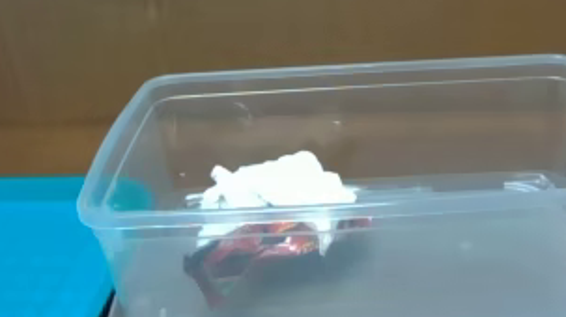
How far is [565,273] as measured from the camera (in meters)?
0.307

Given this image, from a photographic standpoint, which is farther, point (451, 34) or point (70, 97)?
point (70, 97)

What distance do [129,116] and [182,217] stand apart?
0.391ft

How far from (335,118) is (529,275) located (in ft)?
0.633

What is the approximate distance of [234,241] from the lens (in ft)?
0.959

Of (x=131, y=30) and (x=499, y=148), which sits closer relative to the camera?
(x=499, y=148)

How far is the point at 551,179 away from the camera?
44.8 cm

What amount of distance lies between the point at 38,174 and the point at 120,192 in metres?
0.249

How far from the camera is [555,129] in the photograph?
1.428 feet

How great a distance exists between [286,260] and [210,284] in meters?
0.043

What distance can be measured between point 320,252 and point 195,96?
0.187 m

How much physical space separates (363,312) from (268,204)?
0.110 meters

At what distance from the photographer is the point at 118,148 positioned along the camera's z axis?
35.3cm

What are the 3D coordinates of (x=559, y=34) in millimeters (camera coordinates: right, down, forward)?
(272, -122, 575)

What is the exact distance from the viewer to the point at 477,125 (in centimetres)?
45.1

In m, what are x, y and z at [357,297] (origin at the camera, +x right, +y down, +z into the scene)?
(0.039, 0.072, 0.316)

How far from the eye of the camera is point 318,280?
308 millimetres

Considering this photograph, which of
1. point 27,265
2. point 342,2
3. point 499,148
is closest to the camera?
point 27,265

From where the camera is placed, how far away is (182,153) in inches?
17.94

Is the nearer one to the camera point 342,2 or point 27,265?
point 27,265

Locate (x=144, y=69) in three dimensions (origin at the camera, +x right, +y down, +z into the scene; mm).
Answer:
(-139, -90, 620)

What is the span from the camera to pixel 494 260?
0.300 m

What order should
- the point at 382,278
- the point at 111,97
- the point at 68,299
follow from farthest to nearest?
1. the point at 111,97
2. the point at 68,299
3. the point at 382,278
